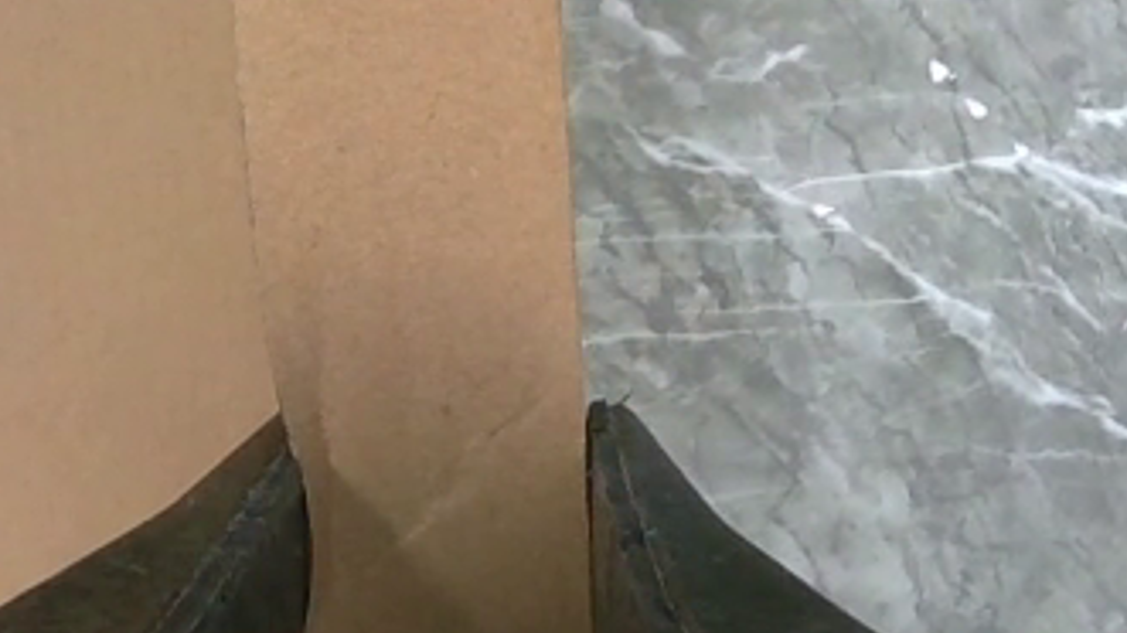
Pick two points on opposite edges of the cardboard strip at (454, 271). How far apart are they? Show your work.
True span ≈ 2.8 cm
Edges: (264, 285), (570, 264)
Apparent span = √((570 - 264)² + (285 - 264)²) = 307 px
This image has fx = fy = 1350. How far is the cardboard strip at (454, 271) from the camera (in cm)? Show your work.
Distance from the camera = focal length · true span / apparent span = 1350 · 2.8 / 307 = 12.3 cm
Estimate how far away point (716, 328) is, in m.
0.264
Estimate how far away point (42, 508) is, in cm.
25.1
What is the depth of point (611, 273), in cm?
26.0
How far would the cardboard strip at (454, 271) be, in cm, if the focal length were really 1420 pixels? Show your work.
Distance from the camera = focal length · true span / apparent span = 1420 · 2.8 / 307 = 13.0 cm
